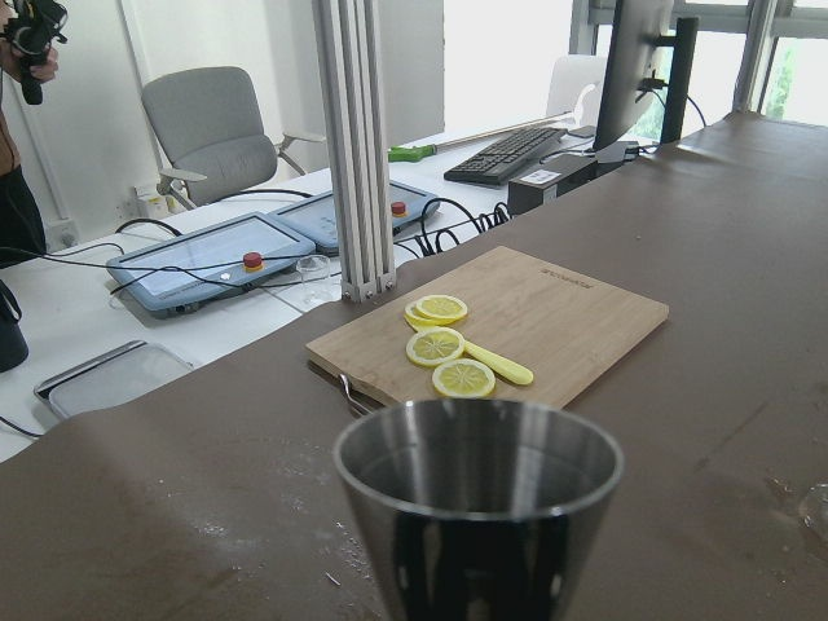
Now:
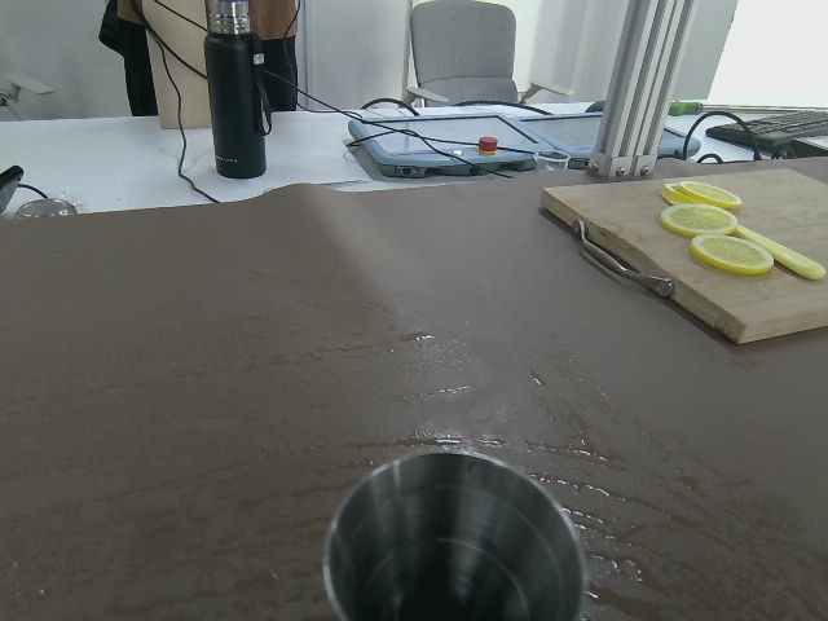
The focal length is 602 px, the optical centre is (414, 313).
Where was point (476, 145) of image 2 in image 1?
[241, 262]
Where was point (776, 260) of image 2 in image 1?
[497, 373]
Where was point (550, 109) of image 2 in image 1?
[305, 187]
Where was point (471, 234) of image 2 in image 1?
[252, 420]
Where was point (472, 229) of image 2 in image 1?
[252, 413]
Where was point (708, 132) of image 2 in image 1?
[445, 176]
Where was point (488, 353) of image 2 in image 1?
[289, 569]
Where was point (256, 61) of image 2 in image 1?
out of view
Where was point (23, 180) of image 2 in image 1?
out of view
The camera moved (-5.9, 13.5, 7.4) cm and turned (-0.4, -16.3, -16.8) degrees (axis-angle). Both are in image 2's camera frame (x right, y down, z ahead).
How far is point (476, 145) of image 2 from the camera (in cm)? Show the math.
In image 1: (241, 262)
Lens distortion: small
Without the rotation = (241, 262) rotated by (0.4, 16.3, 16.8) degrees = (436, 238)
Shift in y = 238 - 145 = 93 px
Pixels from centre = 238 - 313 = -75 px
Depth = (focal length * move down - pixels from centre * move ahead) / shift = (602 * 13.5 - (-75) * 7.4) / 93 = (8127 - (-555)) / 93 = 8682 / 93 = 93.4 cm
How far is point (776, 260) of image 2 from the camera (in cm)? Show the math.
In image 1: (497, 373)
Lens distortion: small
Without the rotation = (497, 373) rotated by (0.4, 16.3, 16.8) degrees = (658, 423)
Shift in y = 423 - 260 = 163 px
Pixels from centre = 423 - 313 = 110 px
Depth = (focal length * move down - pixels from centre * move ahead) / shift = (602 * 13.5 - 110 * 7.4) / 163 = (8127 - 814) / 163 = 7313 / 163 = 44.9 cm
